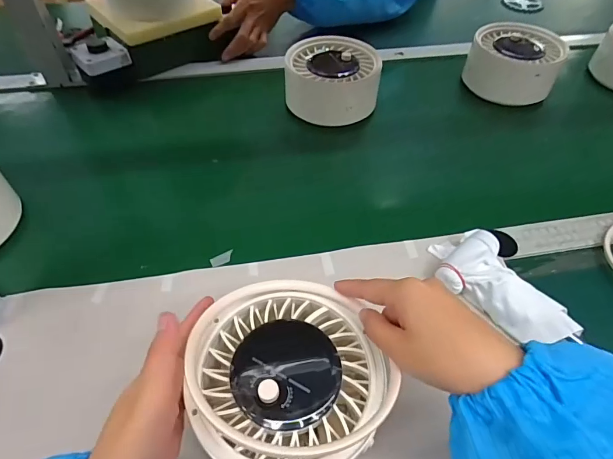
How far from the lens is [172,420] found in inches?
9.17

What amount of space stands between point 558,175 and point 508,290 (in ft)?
1.841

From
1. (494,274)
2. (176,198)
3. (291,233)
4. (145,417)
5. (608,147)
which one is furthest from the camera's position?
(291,233)

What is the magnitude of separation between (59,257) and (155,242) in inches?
8.52

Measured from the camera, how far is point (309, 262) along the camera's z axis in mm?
423

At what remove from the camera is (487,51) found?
599mm

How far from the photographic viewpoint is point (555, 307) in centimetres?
37.0

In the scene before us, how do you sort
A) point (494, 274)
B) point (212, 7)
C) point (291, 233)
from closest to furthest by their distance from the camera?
point (494, 274)
point (212, 7)
point (291, 233)

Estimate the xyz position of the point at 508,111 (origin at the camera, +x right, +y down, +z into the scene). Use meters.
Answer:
(0.364, -0.212, 0.706)

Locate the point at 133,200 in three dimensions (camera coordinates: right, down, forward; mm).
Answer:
(-401, -68, 913)

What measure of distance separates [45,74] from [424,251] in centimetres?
63.7

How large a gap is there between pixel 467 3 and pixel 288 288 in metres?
1.438

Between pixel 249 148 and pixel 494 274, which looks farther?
pixel 249 148

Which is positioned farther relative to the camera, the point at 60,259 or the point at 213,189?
the point at 213,189

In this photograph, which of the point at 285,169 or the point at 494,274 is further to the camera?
the point at 285,169

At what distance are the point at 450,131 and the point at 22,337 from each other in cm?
78.9

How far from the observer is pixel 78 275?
0.821 meters

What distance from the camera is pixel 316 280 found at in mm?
404

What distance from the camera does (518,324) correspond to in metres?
0.360

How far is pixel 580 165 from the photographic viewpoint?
0.798 m

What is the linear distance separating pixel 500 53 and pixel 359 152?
1.361 ft

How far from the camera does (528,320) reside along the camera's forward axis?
0.357 meters

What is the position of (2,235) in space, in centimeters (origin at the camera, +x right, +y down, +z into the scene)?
(-33.5, 0.6, 43.3)
